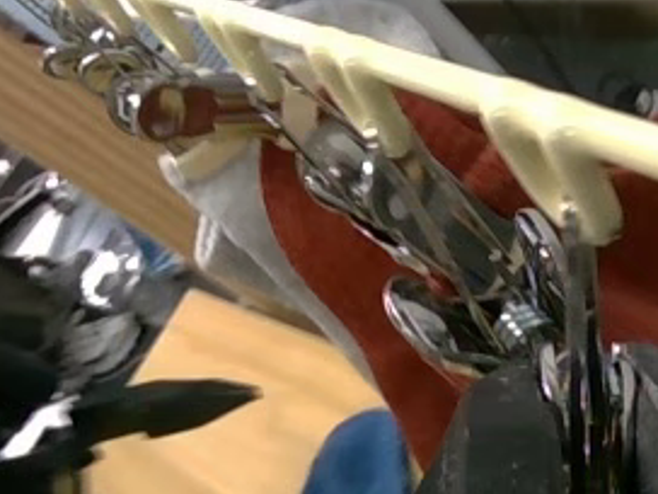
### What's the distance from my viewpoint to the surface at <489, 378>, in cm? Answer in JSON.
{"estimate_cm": 8.6}

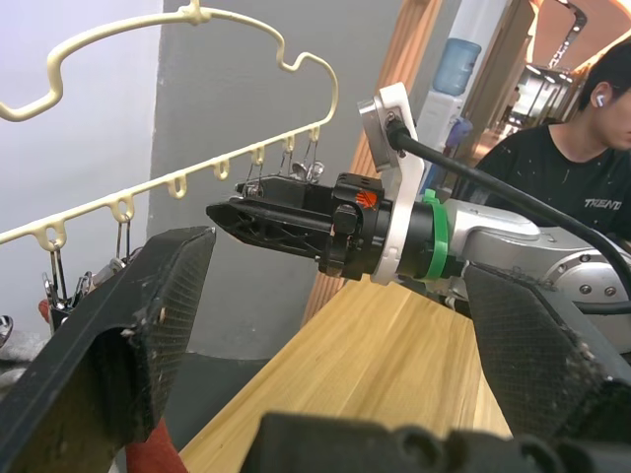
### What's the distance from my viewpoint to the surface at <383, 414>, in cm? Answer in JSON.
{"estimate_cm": 44.9}

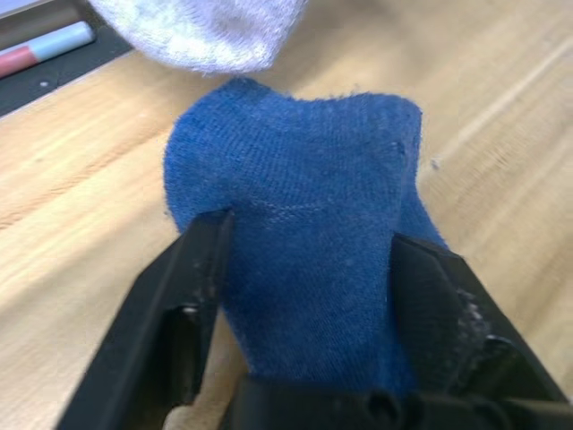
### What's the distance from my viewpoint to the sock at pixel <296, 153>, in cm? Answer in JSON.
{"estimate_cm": 10.5}

